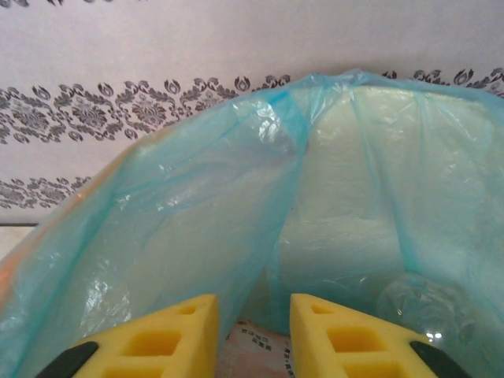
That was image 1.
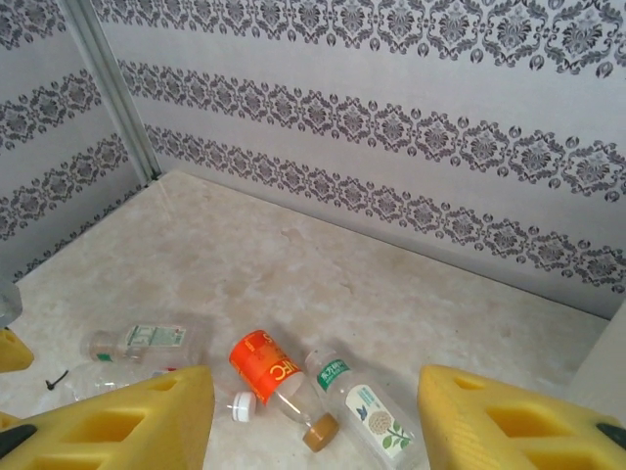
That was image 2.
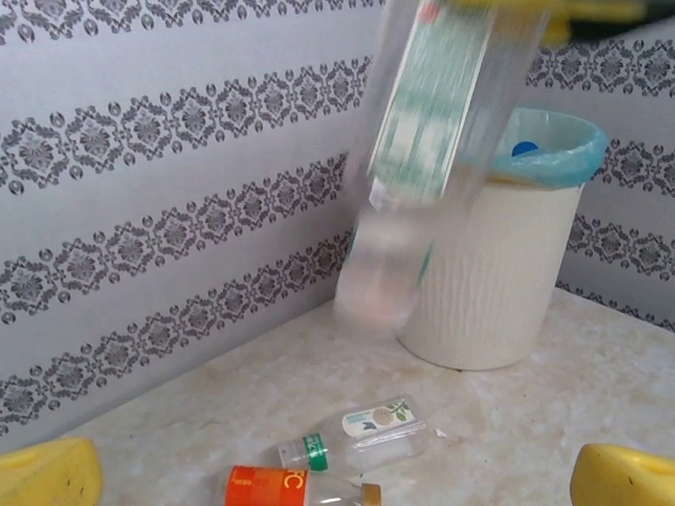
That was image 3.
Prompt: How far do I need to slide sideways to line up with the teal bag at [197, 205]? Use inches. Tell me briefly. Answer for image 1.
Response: Probably 1.1 in left.

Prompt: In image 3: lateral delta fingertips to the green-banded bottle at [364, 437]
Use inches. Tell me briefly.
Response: Just about 1.2 in right.

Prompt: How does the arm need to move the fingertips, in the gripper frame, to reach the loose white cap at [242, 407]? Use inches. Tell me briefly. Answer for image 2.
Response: About 3.1 in left, 11.2 in down and 9.3 in forward.

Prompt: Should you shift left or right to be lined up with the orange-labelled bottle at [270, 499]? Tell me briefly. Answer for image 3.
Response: I'm going with left.

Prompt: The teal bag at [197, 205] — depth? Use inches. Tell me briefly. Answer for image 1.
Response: The camera is 6.0 in from the teal bag at [197, 205].

